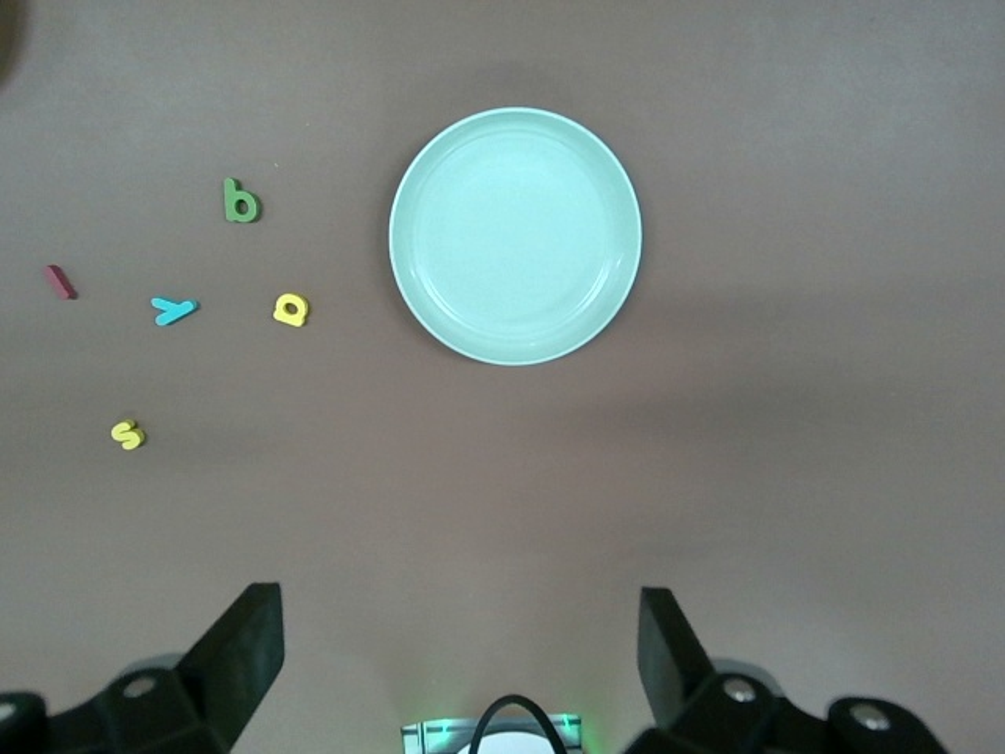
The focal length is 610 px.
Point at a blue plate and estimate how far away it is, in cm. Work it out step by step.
Position in the image: (518, 220)
Opposite edges: (515, 109), (515, 365)
Size in pixels = 365 - 109 = 256 px
Physical size ≈ 19.8 cm
Distance = focal length * physical size / size in pixels = 610 * 19.8 / 256 = 47.2 cm
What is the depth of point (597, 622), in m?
0.63
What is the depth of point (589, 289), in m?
0.51
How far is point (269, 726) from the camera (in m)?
0.65
